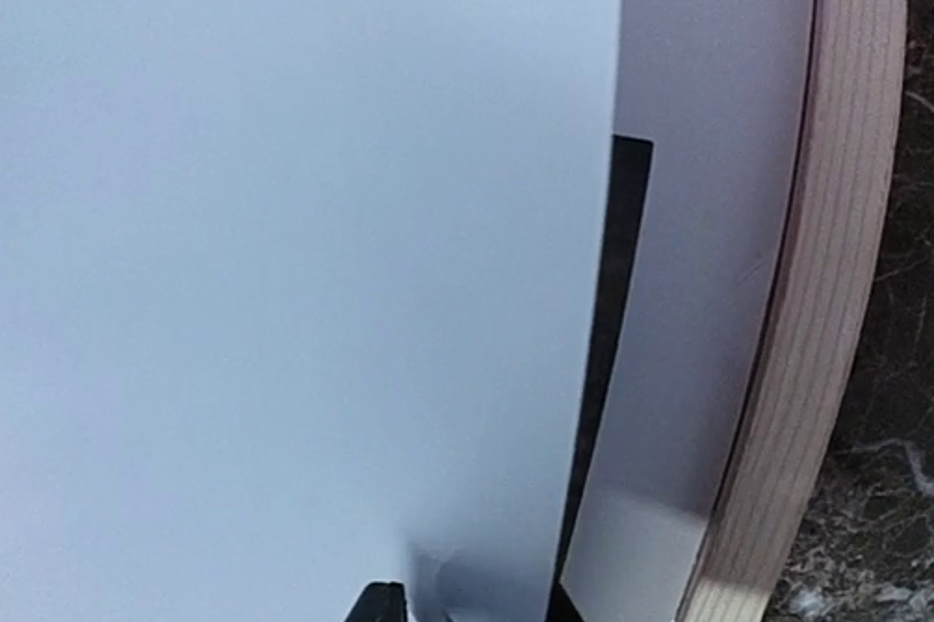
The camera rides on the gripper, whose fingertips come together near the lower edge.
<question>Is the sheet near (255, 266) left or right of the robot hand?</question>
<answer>left</answer>
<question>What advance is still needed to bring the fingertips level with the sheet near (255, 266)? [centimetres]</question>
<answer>approximately 6.5 cm</answer>
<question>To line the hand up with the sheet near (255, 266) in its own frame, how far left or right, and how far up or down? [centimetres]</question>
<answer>left 4.7 cm and up 3.1 cm</answer>
